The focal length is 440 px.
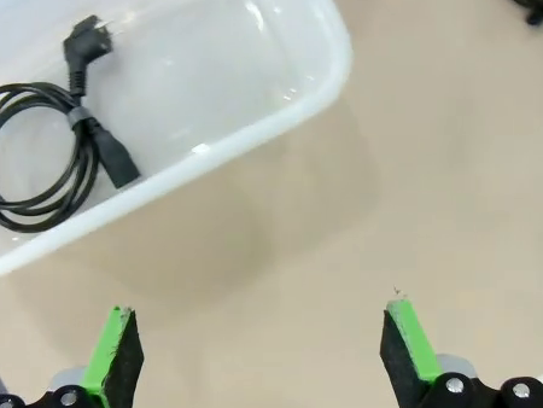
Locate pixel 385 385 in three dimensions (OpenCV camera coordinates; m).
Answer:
(0.105, 0.166, 0.369)

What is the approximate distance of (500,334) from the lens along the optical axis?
0.373 meters

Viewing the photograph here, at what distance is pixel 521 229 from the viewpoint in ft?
1.233

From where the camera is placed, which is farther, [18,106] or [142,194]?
[18,106]

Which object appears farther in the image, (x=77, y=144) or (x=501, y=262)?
(x=501, y=262)

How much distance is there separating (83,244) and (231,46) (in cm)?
21.6

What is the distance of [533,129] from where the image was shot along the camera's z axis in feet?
1.240

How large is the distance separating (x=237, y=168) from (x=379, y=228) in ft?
0.436

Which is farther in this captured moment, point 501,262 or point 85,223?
point 501,262

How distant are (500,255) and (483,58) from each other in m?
0.190

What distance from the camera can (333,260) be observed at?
36.9 centimetres

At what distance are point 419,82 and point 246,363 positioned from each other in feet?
0.969

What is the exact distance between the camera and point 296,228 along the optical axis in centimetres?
36.9

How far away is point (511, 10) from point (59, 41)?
0.448 metres

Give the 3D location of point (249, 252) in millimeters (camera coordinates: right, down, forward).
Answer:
(-19, 41, 367)

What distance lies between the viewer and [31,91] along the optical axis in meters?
0.316

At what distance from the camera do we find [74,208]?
1.094ft

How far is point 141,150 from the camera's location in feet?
1.170

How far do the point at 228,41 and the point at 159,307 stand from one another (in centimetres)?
23.7

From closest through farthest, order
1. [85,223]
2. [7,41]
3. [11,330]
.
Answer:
[85,223]
[7,41]
[11,330]

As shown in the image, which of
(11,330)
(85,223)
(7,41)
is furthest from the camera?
(11,330)

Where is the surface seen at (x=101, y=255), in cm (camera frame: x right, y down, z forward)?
(-14.8, 4.5, 36.3)

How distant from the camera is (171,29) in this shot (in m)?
0.357
